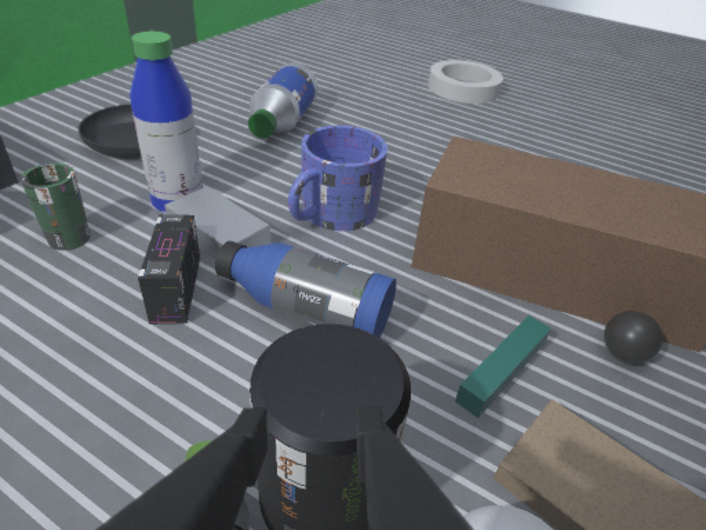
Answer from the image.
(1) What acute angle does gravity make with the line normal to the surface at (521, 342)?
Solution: About 0 deg.
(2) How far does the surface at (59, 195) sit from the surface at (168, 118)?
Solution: About 108 mm.
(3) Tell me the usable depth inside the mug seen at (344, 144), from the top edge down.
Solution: About 69 mm.
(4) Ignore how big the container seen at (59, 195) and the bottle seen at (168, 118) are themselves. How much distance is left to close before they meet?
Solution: About 62 mm.
